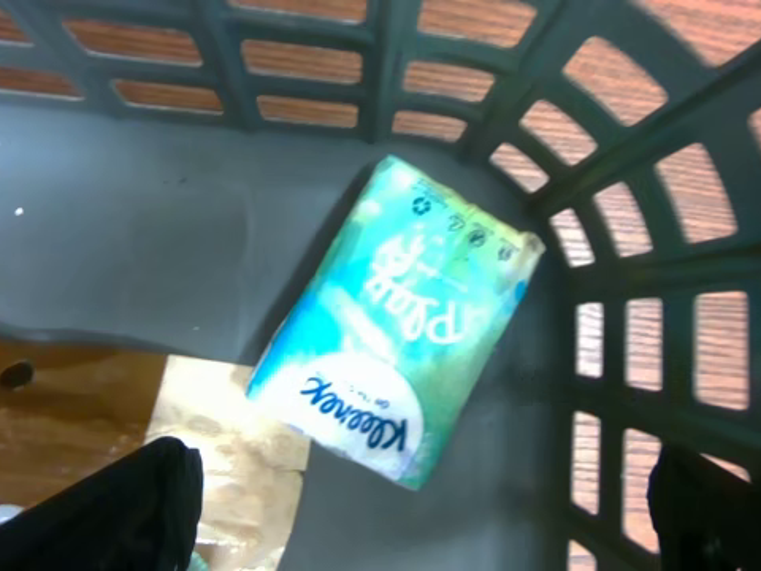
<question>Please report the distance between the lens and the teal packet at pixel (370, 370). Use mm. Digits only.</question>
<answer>132</answer>
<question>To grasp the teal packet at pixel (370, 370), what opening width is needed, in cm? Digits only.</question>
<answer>5.0</answer>
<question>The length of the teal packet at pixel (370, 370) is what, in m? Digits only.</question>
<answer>0.073</answer>
